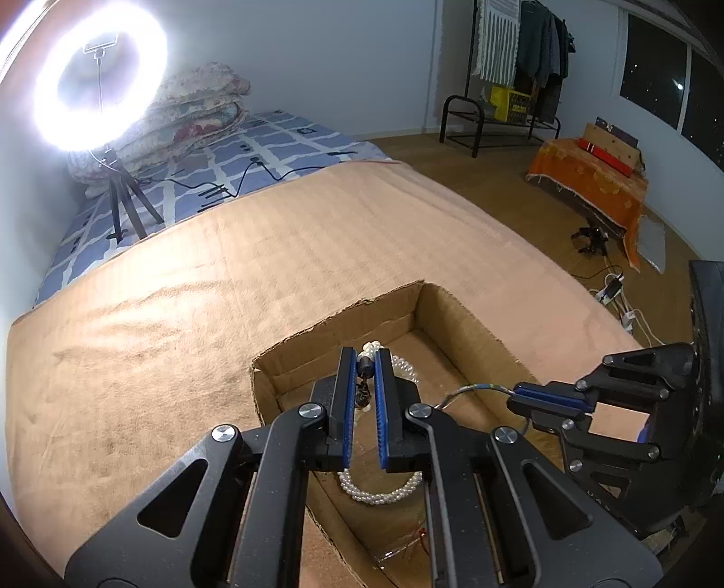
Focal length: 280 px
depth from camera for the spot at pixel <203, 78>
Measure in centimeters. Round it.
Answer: Somewhere near 63 centimeters.
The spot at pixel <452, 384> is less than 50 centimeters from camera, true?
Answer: yes
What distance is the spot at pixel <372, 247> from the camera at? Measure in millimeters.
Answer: I'd say 375 millimeters.
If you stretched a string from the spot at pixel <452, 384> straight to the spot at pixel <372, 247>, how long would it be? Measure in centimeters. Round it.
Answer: About 21 centimeters apart.
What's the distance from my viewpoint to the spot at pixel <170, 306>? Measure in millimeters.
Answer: Somewhere near 292 millimeters.
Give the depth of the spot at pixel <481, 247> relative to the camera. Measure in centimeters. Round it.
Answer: Close to 38 centimeters.
